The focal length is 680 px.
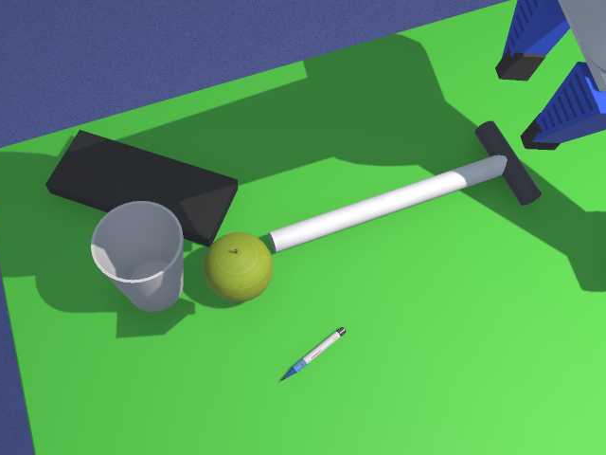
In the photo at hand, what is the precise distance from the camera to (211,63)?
1814mm

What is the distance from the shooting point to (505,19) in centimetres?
96.4

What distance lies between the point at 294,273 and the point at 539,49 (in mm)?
418

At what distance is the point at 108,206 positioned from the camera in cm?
78.0

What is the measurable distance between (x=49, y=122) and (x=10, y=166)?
3.107 feet

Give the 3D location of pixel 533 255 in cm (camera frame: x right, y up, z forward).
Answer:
(26.3, -3.2, 78.8)

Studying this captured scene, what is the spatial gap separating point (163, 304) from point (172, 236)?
78 millimetres

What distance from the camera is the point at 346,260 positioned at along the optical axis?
0.778m

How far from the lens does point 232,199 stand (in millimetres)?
808

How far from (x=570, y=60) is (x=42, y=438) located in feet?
2.637

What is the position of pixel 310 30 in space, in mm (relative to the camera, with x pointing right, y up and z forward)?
(19, 544, 1880)

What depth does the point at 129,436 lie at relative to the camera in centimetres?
67.6

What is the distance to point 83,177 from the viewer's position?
795mm

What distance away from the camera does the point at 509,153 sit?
82.3cm

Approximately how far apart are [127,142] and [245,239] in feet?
0.795

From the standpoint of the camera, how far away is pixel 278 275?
76.6 centimetres

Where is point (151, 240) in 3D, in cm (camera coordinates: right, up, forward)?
(-16.6, -1.4, 73.3)
